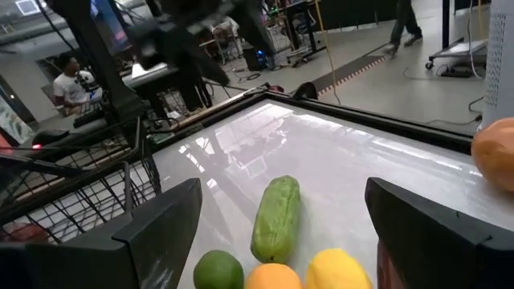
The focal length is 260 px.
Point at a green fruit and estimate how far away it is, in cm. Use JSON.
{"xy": [277, 219], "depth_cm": 26.3}
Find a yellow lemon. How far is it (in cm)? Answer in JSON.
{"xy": [336, 272], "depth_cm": 19.4}
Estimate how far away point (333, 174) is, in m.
0.370
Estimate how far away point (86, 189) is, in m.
0.610
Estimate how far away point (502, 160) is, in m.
0.243
